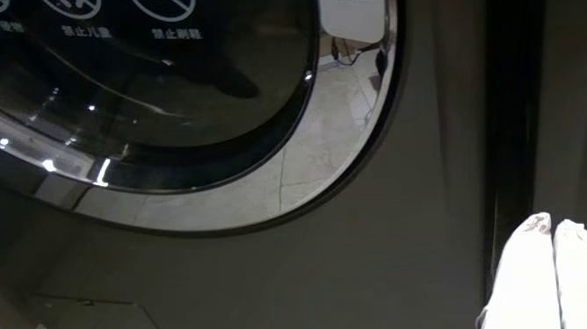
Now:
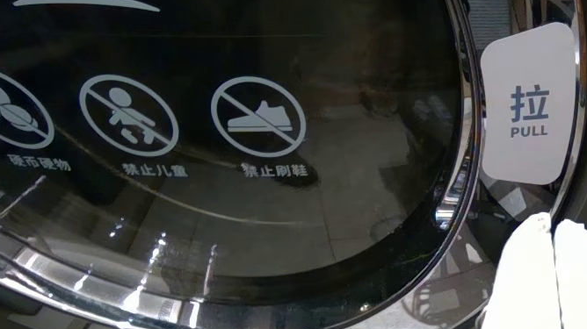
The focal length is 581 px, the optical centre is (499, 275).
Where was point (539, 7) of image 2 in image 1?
out of view
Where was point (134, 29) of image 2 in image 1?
out of view
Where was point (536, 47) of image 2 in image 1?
out of view
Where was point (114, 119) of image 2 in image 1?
out of view
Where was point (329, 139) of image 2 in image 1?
[212, 6]
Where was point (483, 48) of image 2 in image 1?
out of view
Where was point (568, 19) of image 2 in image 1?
out of view
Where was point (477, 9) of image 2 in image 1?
out of view
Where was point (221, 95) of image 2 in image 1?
out of view
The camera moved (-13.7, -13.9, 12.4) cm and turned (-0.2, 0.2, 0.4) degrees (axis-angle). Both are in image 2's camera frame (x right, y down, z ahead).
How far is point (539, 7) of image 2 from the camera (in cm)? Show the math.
Match in image 1: out of view, so can't triangulate
Estimated depth: about 28.2 cm
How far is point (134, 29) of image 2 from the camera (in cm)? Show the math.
Match in image 1: out of view, so can't triangulate
Estimated depth: about 29.9 cm
